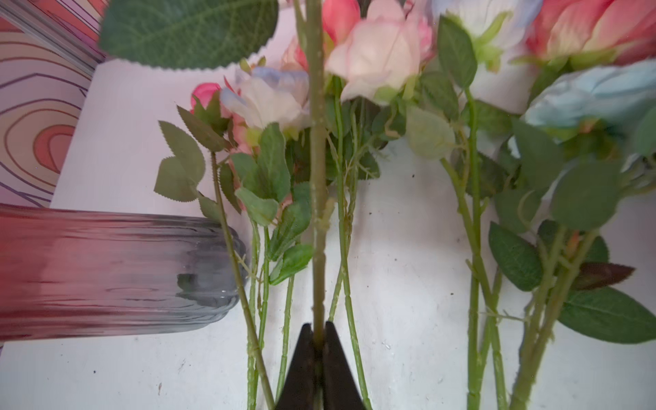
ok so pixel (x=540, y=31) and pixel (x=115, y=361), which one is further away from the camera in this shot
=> pixel (x=115, y=361)
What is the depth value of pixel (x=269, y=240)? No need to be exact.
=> 8 in
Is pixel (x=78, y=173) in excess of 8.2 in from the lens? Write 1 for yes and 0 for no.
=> 1
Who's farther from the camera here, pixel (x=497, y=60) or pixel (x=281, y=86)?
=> pixel (x=497, y=60)
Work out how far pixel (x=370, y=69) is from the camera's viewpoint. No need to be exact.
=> 6 in
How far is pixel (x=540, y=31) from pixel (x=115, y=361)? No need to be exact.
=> 21 in
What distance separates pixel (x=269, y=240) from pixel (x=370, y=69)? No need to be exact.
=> 6 in
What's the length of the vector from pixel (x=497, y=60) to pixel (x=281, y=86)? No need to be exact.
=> 8 in
